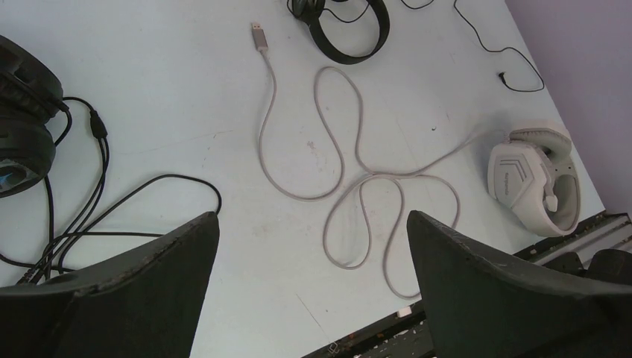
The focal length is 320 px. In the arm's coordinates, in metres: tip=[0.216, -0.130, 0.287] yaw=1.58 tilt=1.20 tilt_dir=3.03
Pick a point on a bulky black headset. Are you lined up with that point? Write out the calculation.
Bulky black headset: pixel (31, 92)
Spot straight below the gripper: (245, 256)
Gap right in the image: about -0.224 m
Gap up in the image: about 0.145 m
Image right, in the arm's axes = (cos(yaw), sin(yaw)) = (cos(1.58), sin(1.58)) = (-0.009, 1.000)
Image up, in the arm's axes = (-sin(yaw), cos(yaw)) = (-1.000, -0.009)
Move = gap right * image right + gap up * image up = -0.224 * (-0.009, 1.000) + 0.145 * (-1.000, -0.009) = (-0.143, -0.225) m
Goal = tip + move = (0.216, -0.130) + (-0.143, -0.225) = (0.073, -0.355) m
Length of the move = sqrt((-0.143)^2 + (-0.225)^2) = 0.267 m
Lined up (within 0.02 m)? 0.267 >= 0.02, so no
